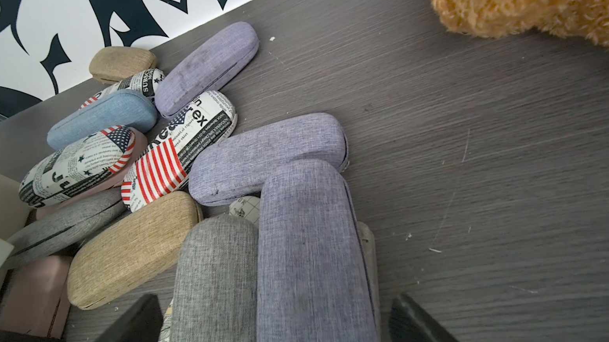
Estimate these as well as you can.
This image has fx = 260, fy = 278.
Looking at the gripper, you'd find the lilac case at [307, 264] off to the right in this shot.
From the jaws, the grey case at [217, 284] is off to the left as seen in the photo.
